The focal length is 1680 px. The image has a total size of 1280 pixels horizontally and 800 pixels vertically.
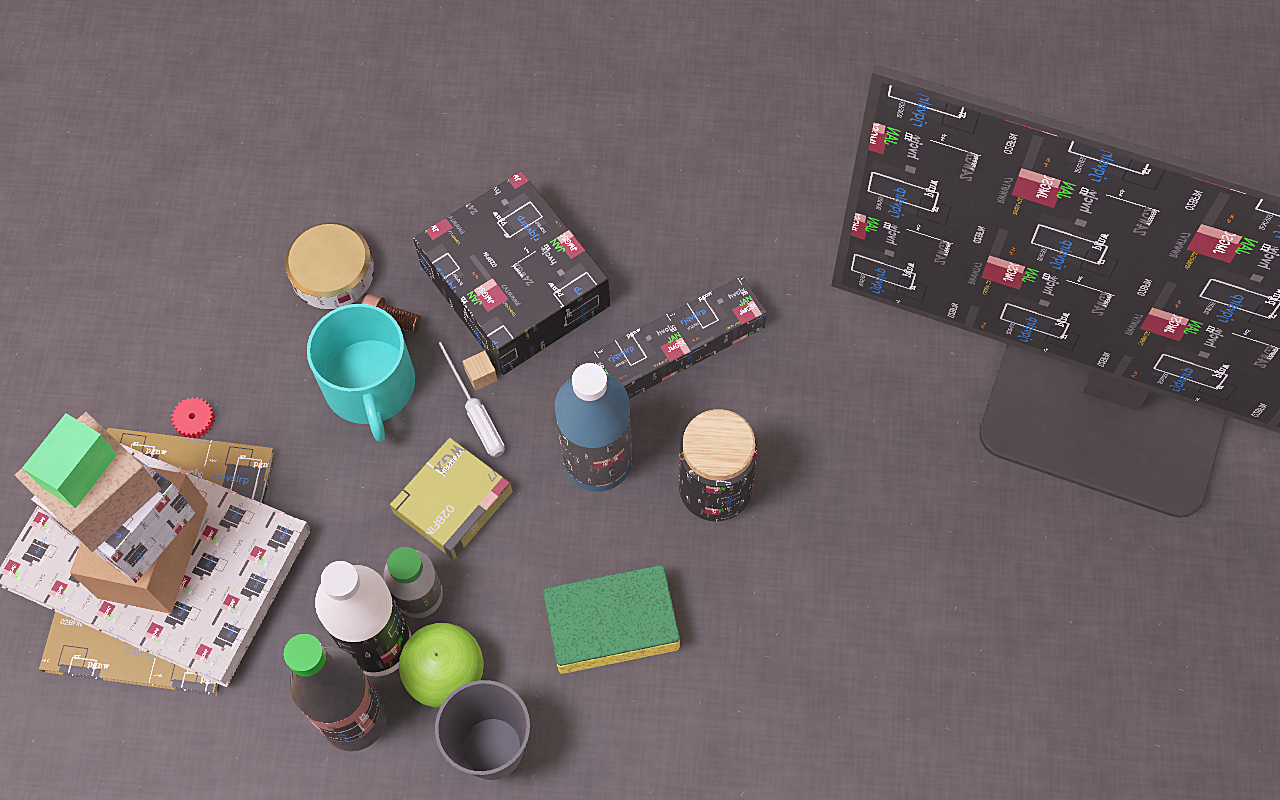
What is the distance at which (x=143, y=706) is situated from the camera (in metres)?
1.533

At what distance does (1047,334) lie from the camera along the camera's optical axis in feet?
5.040

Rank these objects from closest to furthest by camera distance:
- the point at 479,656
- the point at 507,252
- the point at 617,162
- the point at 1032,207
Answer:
the point at 1032,207 → the point at 479,656 → the point at 507,252 → the point at 617,162

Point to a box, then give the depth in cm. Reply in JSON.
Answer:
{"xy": [513, 272], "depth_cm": 163.7}

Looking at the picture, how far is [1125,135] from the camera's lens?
5.771 ft

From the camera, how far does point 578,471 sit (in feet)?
5.155

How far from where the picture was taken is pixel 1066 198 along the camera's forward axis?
133.4 centimetres

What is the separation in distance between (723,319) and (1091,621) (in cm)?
44.9

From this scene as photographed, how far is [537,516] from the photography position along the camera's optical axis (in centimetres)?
160.1

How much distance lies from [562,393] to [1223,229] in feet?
1.873

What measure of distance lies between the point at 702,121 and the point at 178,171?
0.554 meters

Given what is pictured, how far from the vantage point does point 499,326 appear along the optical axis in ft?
5.295

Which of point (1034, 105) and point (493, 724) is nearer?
point (493, 724)

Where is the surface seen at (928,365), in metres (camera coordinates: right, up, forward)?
(0.285, 0.034, 1.657)

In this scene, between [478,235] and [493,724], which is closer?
[493,724]

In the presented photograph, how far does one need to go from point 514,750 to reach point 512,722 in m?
0.026

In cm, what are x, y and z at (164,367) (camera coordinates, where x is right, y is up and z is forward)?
(-47.4, 3.2, 167.0)

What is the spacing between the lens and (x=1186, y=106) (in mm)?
1772
